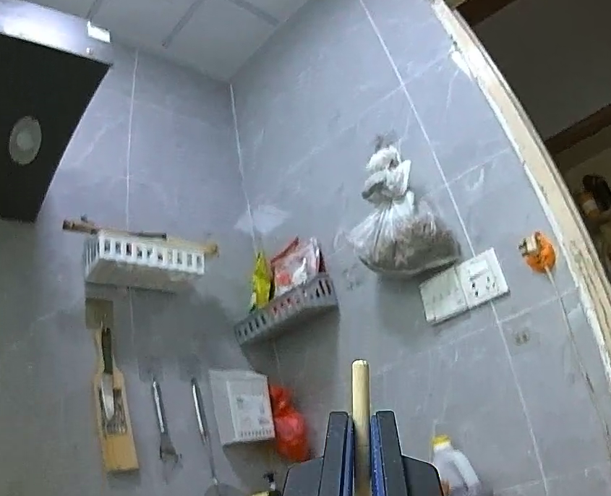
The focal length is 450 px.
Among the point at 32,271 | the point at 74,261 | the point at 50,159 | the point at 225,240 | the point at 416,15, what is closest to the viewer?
the point at 50,159

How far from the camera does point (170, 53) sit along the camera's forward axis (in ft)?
4.535

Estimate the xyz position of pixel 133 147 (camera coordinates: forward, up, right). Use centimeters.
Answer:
(111.6, 27.7, -46.3)

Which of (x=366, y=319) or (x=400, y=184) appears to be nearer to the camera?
(x=400, y=184)

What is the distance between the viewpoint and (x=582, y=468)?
55.2 cm

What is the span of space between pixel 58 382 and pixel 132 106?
0.799 meters

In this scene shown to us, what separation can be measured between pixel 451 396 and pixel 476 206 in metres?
0.361

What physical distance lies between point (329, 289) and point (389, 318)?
0.164 meters

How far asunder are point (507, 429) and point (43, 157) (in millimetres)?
945

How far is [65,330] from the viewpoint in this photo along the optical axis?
0.774 meters

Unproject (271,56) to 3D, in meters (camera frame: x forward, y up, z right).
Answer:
(1.398, 0.644, -0.125)

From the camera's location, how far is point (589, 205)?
170.6 centimetres

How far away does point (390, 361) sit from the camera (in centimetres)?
86.5

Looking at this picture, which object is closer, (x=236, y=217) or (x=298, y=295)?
(x=298, y=295)

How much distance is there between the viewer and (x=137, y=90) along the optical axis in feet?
4.020

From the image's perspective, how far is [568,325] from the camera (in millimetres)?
630

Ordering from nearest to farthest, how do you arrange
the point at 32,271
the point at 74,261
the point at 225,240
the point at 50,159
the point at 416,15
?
the point at 50,159 < the point at 32,271 < the point at 74,261 < the point at 416,15 < the point at 225,240

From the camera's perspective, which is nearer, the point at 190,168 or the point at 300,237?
the point at 300,237

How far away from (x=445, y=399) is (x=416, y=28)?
861mm

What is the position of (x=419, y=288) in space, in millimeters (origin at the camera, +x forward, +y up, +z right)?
(851, -78, 222)

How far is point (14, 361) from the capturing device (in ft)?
2.207

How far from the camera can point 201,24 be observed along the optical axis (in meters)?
1.313

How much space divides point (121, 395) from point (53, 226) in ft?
1.273
